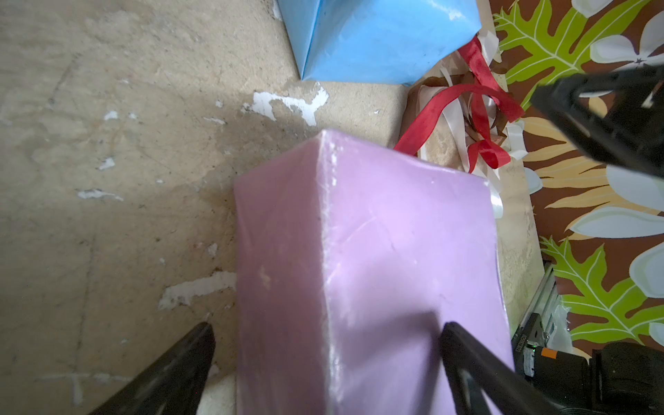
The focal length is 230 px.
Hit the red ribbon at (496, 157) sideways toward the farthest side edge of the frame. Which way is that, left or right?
left
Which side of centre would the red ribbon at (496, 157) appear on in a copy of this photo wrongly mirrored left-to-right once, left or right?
left
